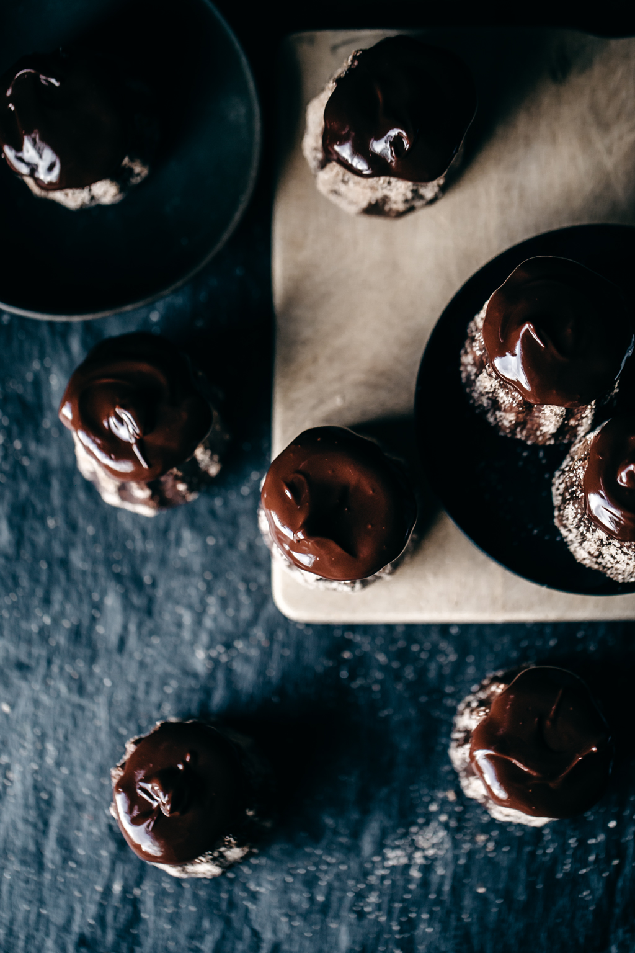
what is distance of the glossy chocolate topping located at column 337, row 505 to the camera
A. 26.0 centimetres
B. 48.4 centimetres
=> A
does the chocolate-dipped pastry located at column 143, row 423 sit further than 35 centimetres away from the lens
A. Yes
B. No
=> B
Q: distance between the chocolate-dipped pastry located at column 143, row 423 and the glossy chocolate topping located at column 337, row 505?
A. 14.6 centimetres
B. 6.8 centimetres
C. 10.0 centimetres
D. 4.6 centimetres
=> B
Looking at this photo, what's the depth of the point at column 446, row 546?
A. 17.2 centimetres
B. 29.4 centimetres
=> B
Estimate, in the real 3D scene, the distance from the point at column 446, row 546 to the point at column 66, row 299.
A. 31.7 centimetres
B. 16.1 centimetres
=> B
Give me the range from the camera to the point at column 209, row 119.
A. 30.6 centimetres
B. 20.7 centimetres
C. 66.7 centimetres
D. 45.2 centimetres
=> A
